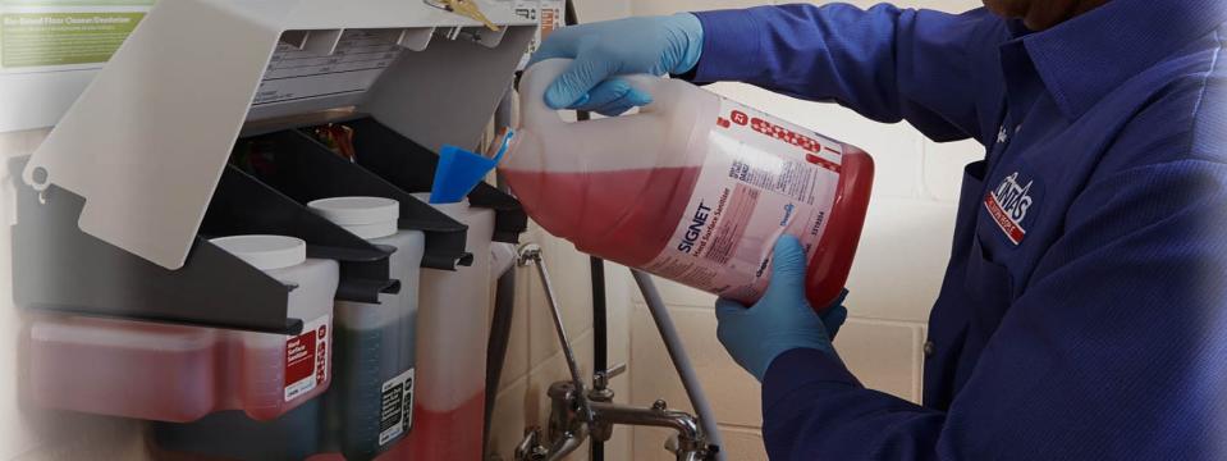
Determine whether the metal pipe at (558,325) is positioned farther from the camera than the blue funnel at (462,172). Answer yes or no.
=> yes
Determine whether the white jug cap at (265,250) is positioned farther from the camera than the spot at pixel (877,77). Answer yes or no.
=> no
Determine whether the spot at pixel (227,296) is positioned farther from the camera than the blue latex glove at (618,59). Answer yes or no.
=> no
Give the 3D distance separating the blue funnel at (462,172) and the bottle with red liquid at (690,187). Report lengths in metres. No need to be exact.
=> roughly 0.18 m
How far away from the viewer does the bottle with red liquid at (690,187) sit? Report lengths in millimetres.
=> roughly 1421 mm
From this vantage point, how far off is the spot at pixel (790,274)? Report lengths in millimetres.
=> roughly 1446 mm
